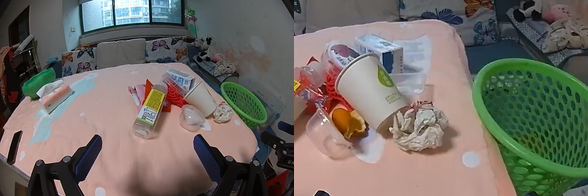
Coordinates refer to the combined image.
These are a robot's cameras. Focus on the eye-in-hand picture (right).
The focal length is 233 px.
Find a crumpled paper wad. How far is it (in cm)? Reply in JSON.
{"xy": [421, 128], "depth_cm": 25.9}
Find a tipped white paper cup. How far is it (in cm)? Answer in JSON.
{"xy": [370, 92], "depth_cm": 26.9}
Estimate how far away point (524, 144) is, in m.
0.54
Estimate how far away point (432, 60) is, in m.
0.46
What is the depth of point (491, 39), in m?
1.30
